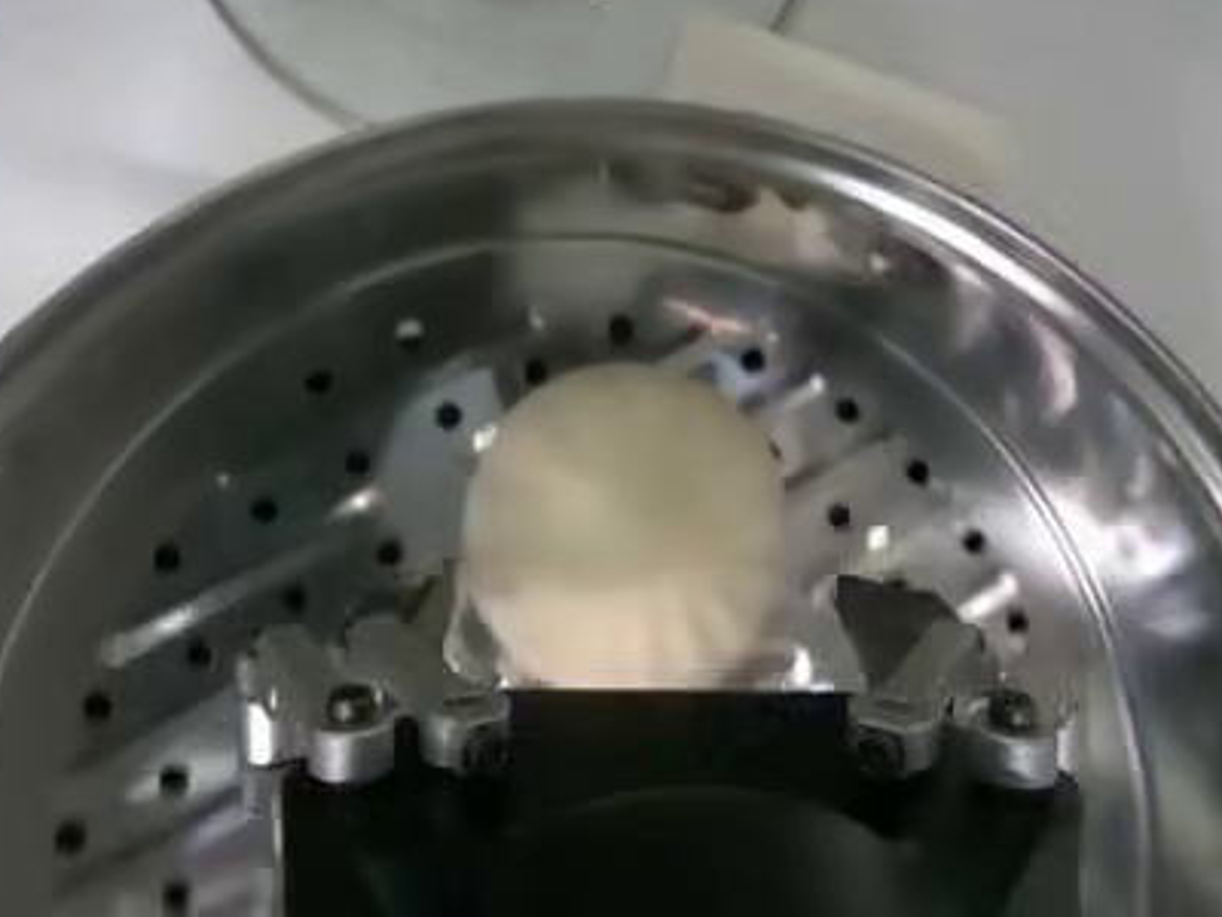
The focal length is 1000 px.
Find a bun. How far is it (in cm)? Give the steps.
Pixel: (621, 527)
Edge pixels: (465, 519), (786, 533)
Size in pixels = √((786 - 465)² + (533 - 519)²) = 321 px
True size ≈ 7.0 cm
Distance = focal length · true size / size in pixels = 1000 · 7.0 / 321 = 21.8 cm
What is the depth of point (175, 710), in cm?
23.0
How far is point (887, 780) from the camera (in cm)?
14.3
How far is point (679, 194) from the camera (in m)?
0.214
